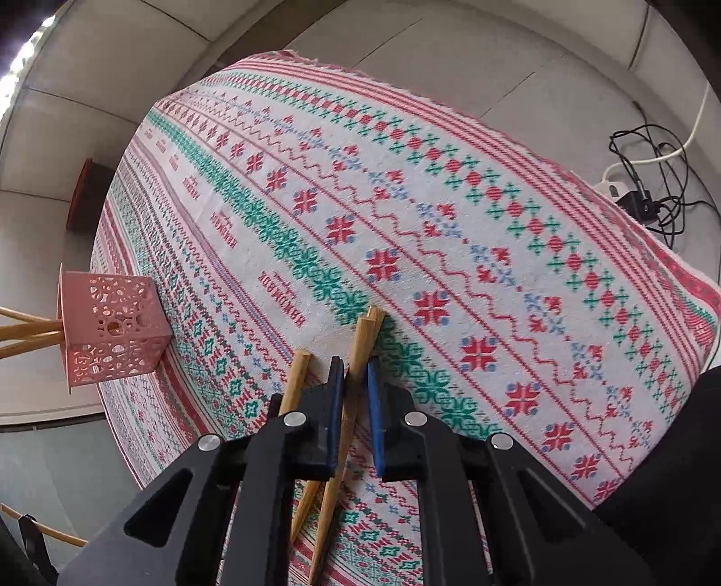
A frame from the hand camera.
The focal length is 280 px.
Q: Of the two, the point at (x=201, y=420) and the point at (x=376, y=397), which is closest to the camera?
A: point at (x=376, y=397)
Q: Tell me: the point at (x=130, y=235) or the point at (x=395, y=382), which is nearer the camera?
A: point at (x=395, y=382)
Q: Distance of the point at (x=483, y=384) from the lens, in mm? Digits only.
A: 103
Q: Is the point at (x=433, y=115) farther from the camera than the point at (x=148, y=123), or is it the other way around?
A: point at (x=148, y=123)
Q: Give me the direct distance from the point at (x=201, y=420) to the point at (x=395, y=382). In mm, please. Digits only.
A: 163
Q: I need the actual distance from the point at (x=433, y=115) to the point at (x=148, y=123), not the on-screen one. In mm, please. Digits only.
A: 411
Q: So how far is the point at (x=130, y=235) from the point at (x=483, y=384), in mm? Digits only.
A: 377
